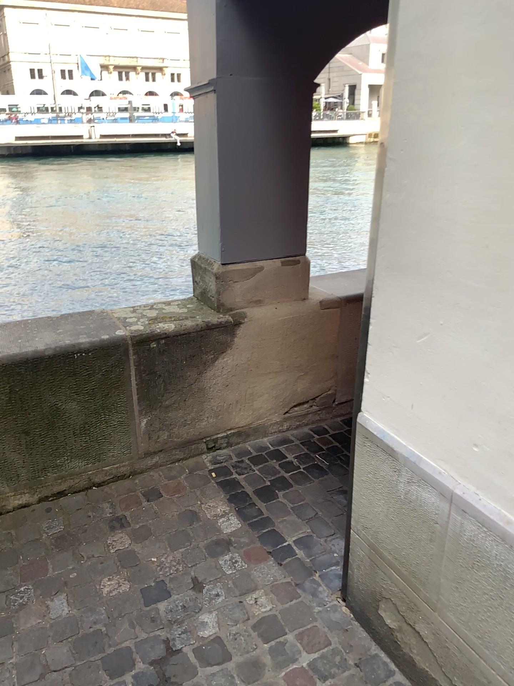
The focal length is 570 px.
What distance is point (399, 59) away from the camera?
1362 millimetres

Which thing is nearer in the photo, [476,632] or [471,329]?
[471,329]

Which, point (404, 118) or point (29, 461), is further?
point (29, 461)

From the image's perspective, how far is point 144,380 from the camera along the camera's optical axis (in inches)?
98.6

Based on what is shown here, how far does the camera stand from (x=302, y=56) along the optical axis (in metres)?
2.45

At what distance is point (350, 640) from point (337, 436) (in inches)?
48.7

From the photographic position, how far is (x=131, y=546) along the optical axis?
2.18 meters

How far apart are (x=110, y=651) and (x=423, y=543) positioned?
1017 mm

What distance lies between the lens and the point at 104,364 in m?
2.39

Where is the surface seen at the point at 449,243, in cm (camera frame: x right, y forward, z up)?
(43, 127, 20)

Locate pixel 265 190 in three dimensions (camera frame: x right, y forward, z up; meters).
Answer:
(0.04, 2.58, 0.66)

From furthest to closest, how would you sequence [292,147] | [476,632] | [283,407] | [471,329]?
[283,407]
[292,147]
[476,632]
[471,329]

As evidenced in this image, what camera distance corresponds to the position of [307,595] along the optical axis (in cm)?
193

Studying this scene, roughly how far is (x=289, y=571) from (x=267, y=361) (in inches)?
41.2

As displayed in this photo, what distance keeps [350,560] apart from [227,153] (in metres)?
1.67

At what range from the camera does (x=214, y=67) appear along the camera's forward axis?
2.32 metres

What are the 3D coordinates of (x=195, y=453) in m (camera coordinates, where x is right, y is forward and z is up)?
(-0.29, 2.75, -0.57)

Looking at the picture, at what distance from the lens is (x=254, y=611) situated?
1879 mm

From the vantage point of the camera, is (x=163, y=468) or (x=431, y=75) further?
(x=163, y=468)

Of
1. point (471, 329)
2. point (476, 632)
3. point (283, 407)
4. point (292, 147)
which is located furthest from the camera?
point (283, 407)

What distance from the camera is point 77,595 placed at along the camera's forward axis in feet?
6.44

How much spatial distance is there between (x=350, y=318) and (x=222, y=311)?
69 cm

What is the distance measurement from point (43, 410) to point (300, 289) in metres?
1.30
